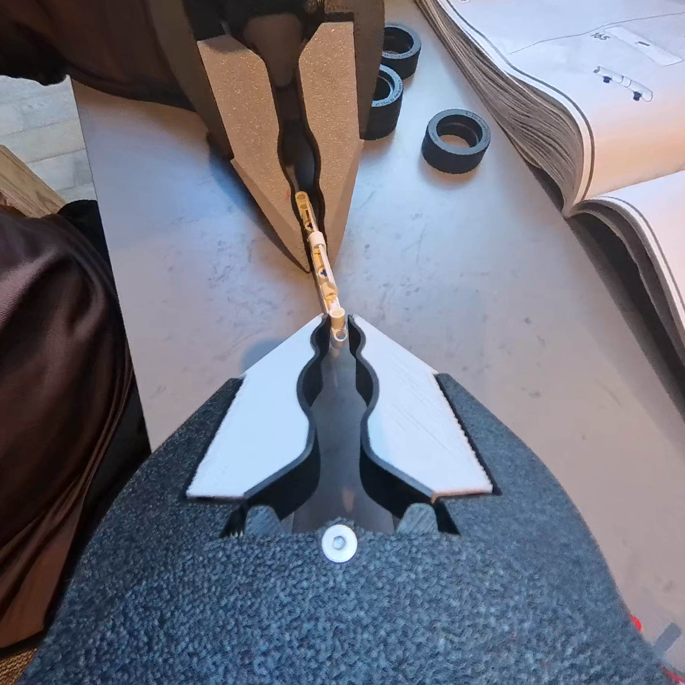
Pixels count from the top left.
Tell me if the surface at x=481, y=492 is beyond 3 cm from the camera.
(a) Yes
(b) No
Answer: (a) Yes
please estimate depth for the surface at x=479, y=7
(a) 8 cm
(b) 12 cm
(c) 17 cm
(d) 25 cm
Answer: (d) 25 cm
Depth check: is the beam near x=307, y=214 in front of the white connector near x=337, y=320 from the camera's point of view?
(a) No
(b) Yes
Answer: (a) No
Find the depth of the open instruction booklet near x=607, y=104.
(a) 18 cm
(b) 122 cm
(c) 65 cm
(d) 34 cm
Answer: (a) 18 cm
